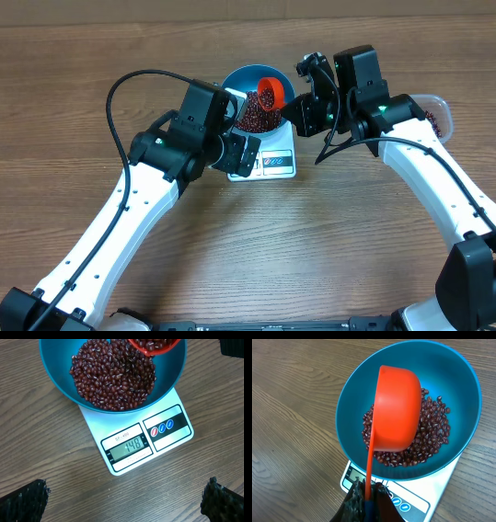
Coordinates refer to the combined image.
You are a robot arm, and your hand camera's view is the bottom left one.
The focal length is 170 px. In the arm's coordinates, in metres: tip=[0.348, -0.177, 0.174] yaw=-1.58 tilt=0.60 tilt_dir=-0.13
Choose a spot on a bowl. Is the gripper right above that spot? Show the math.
Bowl: pixel (56, 374)
Going straight down, the gripper lands at: (118, 467)
Error right in the image ≈ -0.077 m
Error up in the image ≈ 0.111 m
Image right, in the arm's axes = (cos(yaw), sin(yaw)) = (cos(-1.58), sin(-1.58)) = (-0.009, -1.000)
Image up, in the arm's axes = (-sin(yaw), cos(yaw)) = (1.000, -0.009)
Move = error right × image right + error up × image up = -0.077 × (-0.009, -1.000) + 0.111 × (1.000, -0.009) = (0.112, 0.076) m
Goal = tip + move = (0.348, -0.177) + (0.112, 0.076) = (0.460, -0.101) m
Distance to move = √(0.112² + 0.076²) = 0.135 m
Lined up (within 0.02 m)? 0.135 ≥ 0.02, so no
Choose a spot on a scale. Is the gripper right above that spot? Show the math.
Scale: pixel (168, 448)
Going straight down, the gripper lands at: (118, 467)
Error right in the image ≈ 0.081 m
Error up in the image ≈ 0.030 m
Image right, in the arm's axes = (cos(yaw), sin(yaw)) = (cos(-1.58), sin(-1.58)) = (-0.009, -1.000)
Image up, in the arm's axes = (-sin(yaw), cos(yaw)) = (1.000, -0.009)
Move = error right × image right + error up × image up = 0.081 × (-0.009, -1.000) + 0.030 × (1.000, -0.009) = (0.029, -0.081) m
Goal = tip + move = (0.348, -0.177) + (0.029, -0.081) = (0.377, -0.258) m
Distance to move = √(0.029² + (-0.081)²) = 0.086 m
Lined up (within 0.02 m)? 0.086 ≥ 0.02, so no
